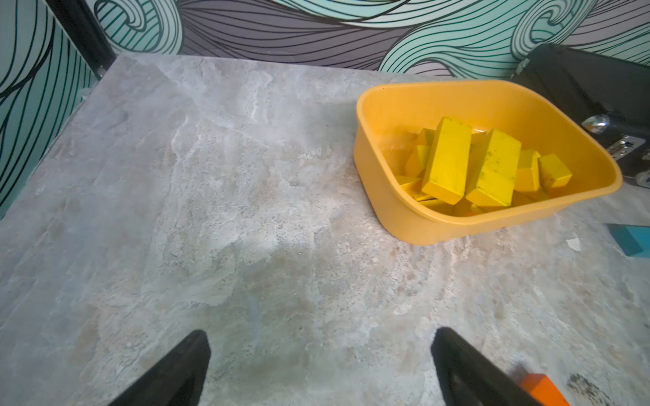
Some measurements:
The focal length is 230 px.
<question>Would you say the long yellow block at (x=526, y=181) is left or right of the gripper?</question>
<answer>Right, as far as I can tell.</answer>
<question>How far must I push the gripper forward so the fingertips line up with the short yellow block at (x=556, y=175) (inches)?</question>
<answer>About 6in along the axis.</answer>
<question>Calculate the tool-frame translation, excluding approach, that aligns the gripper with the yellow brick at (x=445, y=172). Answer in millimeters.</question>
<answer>Move 103mm to the right and 26mm up.</answer>
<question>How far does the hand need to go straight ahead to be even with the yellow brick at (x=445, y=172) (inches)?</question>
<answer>That'd be 5in.</answer>
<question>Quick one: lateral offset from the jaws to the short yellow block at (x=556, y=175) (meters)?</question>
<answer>Something like 0.23m to the right.</answer>
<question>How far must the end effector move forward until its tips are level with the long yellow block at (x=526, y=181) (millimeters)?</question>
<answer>The long yellow block at (x=526, y=181): 144mm.</answer>
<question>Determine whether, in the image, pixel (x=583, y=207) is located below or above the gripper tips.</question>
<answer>In the image, pixel (x=583, y=207) is above the gripper tips.</answer>
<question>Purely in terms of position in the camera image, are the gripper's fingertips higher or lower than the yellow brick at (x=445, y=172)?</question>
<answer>The gripper's fingertips are lower in the camera image.</answer>
